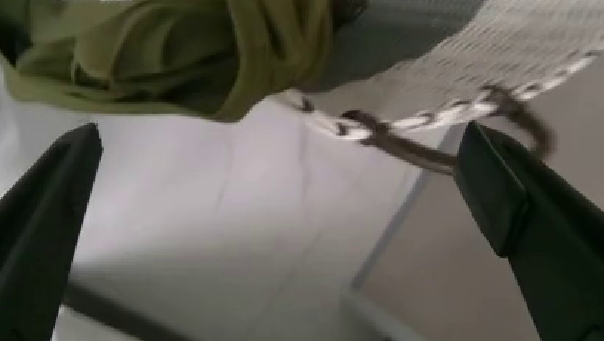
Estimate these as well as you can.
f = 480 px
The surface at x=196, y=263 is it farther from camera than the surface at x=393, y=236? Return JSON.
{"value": false}

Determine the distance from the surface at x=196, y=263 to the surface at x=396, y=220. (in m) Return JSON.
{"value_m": 0.44}

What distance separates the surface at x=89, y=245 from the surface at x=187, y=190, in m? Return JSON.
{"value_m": 0.17}

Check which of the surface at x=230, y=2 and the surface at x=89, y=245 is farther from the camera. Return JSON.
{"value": "surface at x=89, y=245"}

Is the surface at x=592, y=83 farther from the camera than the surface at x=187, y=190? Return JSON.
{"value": true}

